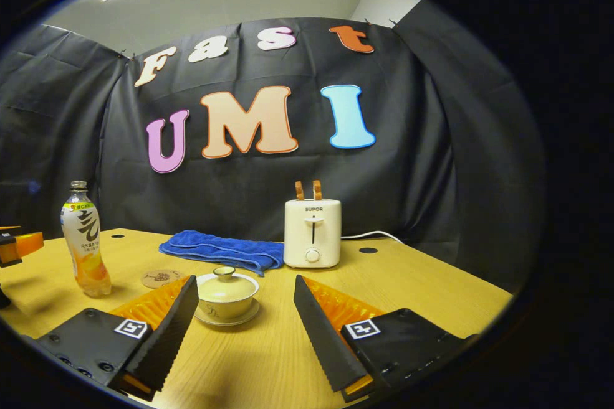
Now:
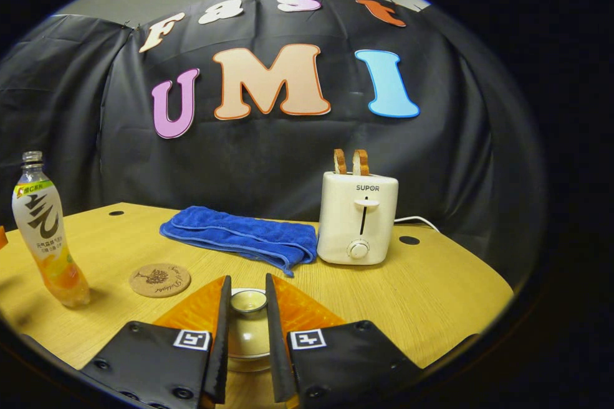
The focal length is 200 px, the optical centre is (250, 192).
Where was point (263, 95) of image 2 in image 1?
[242, 136]
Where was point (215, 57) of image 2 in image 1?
[202, 100]
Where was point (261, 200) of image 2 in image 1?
[242, 225]
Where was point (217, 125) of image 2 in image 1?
[204, 162]
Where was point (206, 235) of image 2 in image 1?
[197, 250]
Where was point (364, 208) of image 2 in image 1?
[313, 224]
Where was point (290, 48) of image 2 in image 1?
[265, 91]
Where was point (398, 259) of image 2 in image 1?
[352, 263]
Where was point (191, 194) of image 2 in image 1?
[182, 222]
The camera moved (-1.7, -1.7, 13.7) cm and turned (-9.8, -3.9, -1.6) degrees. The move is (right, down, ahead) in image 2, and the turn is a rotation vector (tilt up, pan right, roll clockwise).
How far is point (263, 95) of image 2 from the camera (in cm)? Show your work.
Same point in image 1: (242, 136)
Lens distortion: too large to triangulate
Depth by eye ~ 65.4 cm
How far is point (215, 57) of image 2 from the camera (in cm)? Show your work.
Same point in image 1: (202, 100)
Lens distortion: too large to triangulate
Depth by eye ~ 66.9 cm
